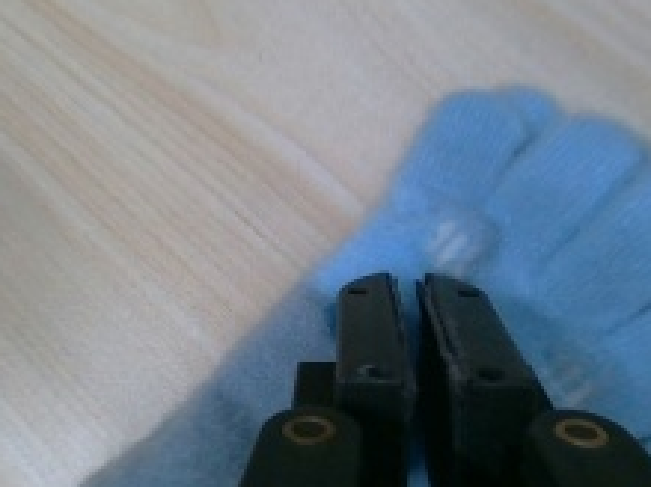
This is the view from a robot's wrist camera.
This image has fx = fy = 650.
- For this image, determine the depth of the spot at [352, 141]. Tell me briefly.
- Looks like 14.2 cm.
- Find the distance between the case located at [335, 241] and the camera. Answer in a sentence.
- No case in view, so I can't say.
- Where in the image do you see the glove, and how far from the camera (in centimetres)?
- [607, 221], 9.7 cm
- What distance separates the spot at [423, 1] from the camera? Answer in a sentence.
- It's roughly 14.8 cm from the lens.
